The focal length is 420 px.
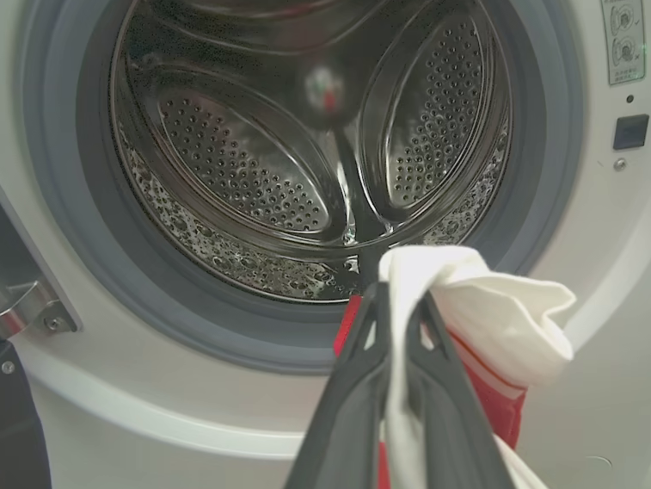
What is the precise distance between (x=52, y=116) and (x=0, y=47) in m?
0.036

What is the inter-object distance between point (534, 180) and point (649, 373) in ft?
0.724

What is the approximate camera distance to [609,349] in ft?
0.992

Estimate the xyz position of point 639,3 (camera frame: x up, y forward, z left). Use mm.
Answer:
(121, 182, -156)

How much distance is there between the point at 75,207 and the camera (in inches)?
9.84

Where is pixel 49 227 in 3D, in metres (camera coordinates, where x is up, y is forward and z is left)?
(0.010, 0.254, 0.151)

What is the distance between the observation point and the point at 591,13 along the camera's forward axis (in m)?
0.187

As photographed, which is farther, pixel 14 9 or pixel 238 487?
pixel 238 487

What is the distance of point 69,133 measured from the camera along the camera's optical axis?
231mm

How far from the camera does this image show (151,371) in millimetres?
300

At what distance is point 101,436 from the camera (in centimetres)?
30.4

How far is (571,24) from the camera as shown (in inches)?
7.41

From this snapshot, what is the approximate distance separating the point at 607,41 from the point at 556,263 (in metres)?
0.140

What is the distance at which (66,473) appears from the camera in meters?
0.317

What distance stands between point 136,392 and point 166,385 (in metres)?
0.020

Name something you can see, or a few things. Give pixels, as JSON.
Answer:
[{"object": "clothes", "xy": [493, 306]}]

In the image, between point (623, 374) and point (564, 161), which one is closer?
point (564, 161)
